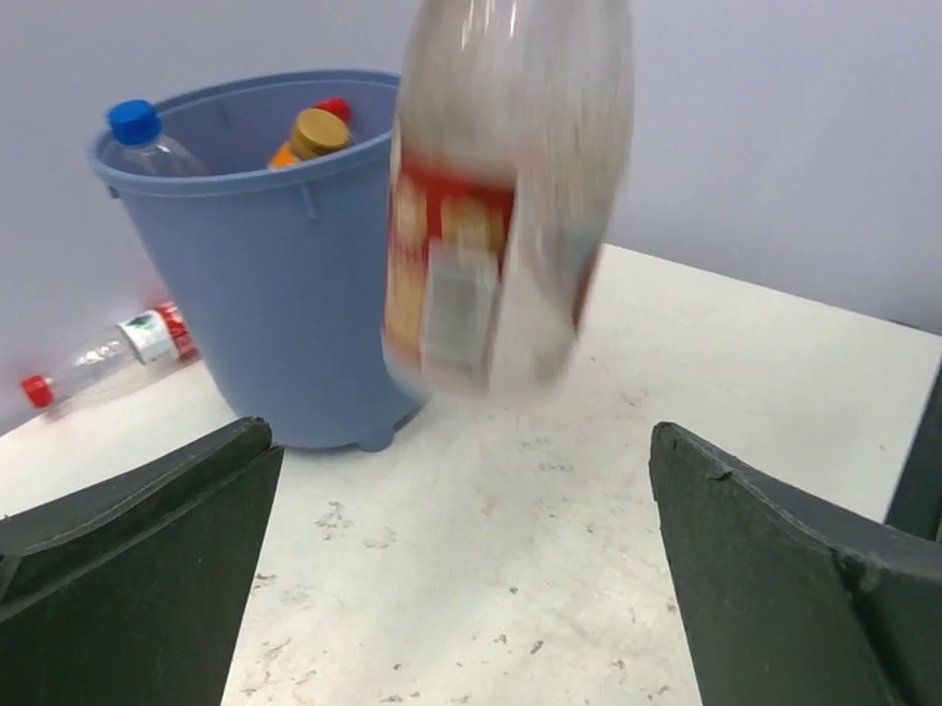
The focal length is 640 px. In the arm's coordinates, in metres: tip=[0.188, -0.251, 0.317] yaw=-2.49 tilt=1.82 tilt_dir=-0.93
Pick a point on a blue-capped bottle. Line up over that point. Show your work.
Blue-capped bottle: at (156, 158)
Where the gripper would land: below the image
Offset right in the image ≈ -0.218 m
Offset up in the image ≈ 0.311 m
Image right, in the arm's axes = (cos(yaw), sin(yaw)) = (cos(-2.49), sin(-2.49)) = (-0.795, -0.606)
Image up, in the arm's axes = (-sin(yaw), cos(yaw)) = (0.606, -0.795)
Move = offset right × image right + offset up × image up = -0.218 × (-0.795, -0.606) + 0.311 × (0.606, -0.795) = (0.362, -0.115) m
New position = tip + move = (0.188, -0.251) + (0.362, -0.115) = (0.550, -0.366) m
Distance to move = √(0.362² + (-0.115)²) = 0.380 m
Lined up already (within 0.02 m)? 0.380 ≥ 0.02, so no
